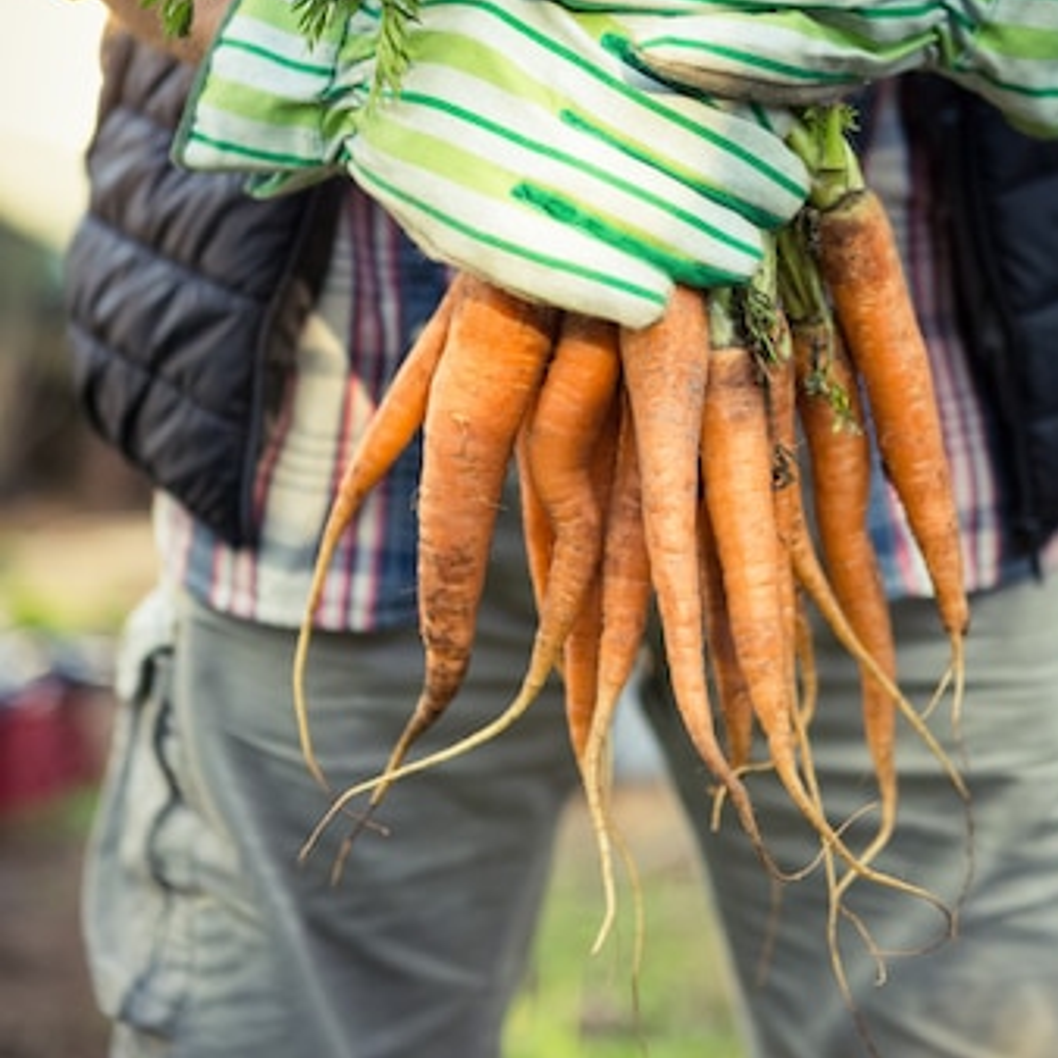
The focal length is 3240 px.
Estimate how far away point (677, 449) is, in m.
1.14
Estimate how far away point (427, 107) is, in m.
1.11
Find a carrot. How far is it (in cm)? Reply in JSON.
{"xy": [677, 511], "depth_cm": 114.5}
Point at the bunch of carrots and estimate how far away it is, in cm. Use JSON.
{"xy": [677, 505], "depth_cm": 114.4}
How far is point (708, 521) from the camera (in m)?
1.19
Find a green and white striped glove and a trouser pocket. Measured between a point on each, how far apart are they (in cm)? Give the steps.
Green and white striped glove: at (502, 139), depth ≈ 109.7 cm
Trouser pocket: at (139, 840), depth ≈ 135.7 cm
Offset across the image ≈ 32.6 cm
Depth offset = 135.7 − 109.7 = 26.0 cm
Distance = √(offset across the image² + depth offset²) = √(32.6² + 26.0²) = 41.7 cm
